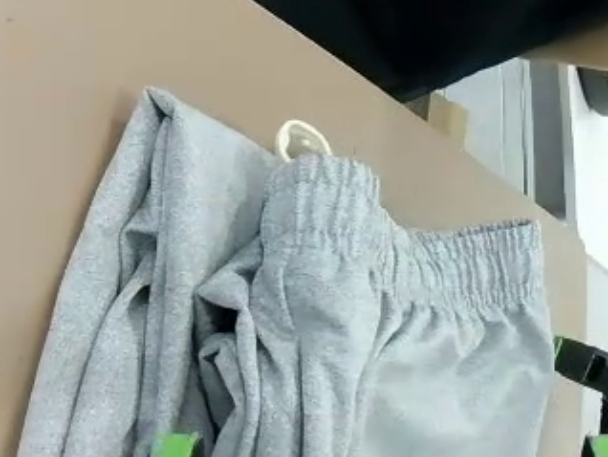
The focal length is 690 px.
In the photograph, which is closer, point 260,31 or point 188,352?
point 188,352

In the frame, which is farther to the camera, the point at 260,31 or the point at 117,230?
the point at 260,31

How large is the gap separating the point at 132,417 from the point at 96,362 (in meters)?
0.026

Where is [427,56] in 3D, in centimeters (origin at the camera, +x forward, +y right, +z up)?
(54.2, 10.0, 13.8)

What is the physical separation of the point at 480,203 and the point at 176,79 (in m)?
0.315

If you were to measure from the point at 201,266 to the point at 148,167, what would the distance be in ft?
0.134

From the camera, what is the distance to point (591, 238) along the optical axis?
36.23 inches

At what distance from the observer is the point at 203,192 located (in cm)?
25.2

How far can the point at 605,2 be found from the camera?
463mm

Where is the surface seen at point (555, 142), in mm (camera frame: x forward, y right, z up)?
(900, 344, 116)

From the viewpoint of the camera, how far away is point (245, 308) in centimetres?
24.4

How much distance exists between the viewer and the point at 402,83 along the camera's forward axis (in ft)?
1.869

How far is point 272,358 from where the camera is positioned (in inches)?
9.42

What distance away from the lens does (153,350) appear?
23.8 cm

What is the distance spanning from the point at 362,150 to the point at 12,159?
0.692 ft

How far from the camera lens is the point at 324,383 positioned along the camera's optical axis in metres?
0.241
